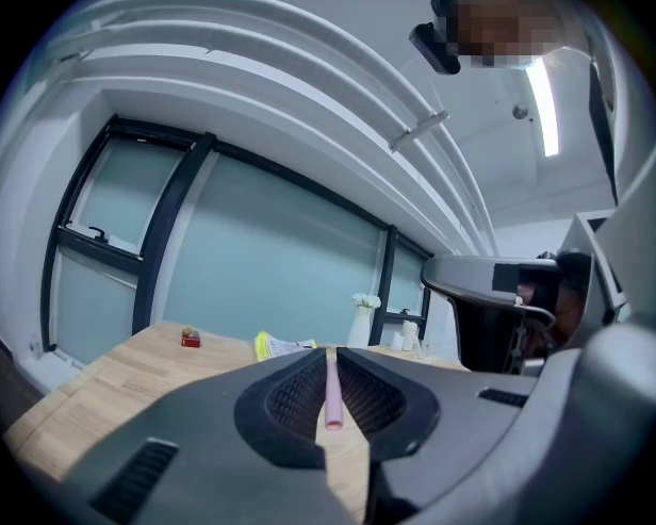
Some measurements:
> depth of the spot at pixel x=181, y=304
[A] 1.5ft
[B] 2.3ft
B
> Of the spot at pixel x=296, y=225 and the yellow leaflet near x=282, y=345, which one is farther from the camera?
[A] the yellow leaflet near x=282, y=345
[B] the spot at pixel x=296, y=225
B
> How far is it from the spot at pixel x=296, y=225 over to the yellow leaflet near x=282, y=345?
[A] 4.9ft
[B] 2.5ft
[C] 18.4ft
[D] 9.5ft
B
> What is the Euclidean distance between the spot at pixel x=413, y=294 and the spot at pixel x=181, y=304?
[A] 3.3ft
[B] 14.3ft
[C] 6.9ft
C
> I want to know how far the spot at pixel x=438, y=326 is from the camera.
[A] 21.0ft
[B] 5.3ft
[C] 8.4ft
[D] 13.2ft
B
> depth from camera for the spot at pixel x=413, y=294
[A] 11.2ft
[B] 5.7ft
B
